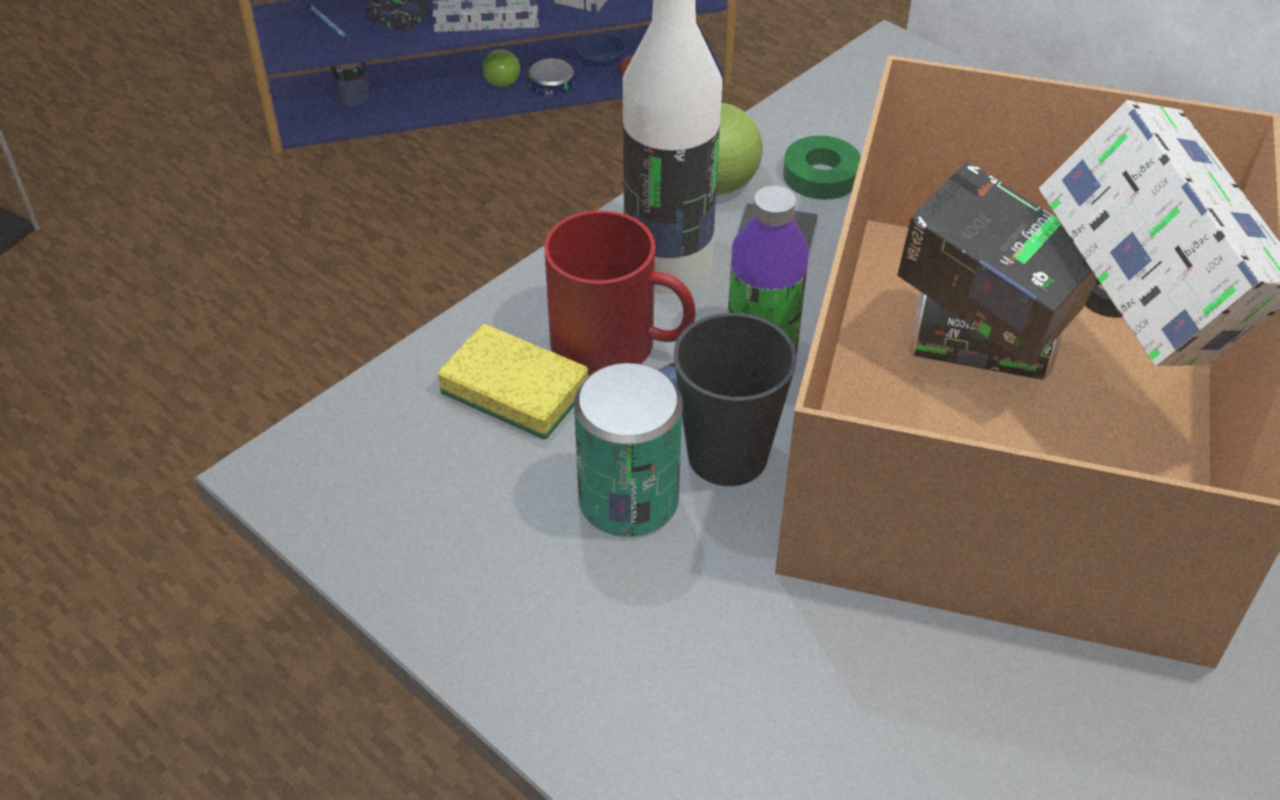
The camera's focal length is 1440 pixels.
the box at <996, 263> depth	1.017 m
the box at <996, 263> ↔ the cup at <732, 369> distance	0.204 m
the sponge at <512, 381> camera depth	1.104 m
camera range to the point at <705, 291>	1.211 m
the cup at <732, 369> depth from viewpoint	1.067 m
depth reading for the point at <990, 120>	1.164 m
closest to lens, the point at <356, 547> or the point at <850, 147>	The point at <356, 547>
nearer the camera, the point at <937, 584> or the point at <982, 160>	The point at <937, 584>
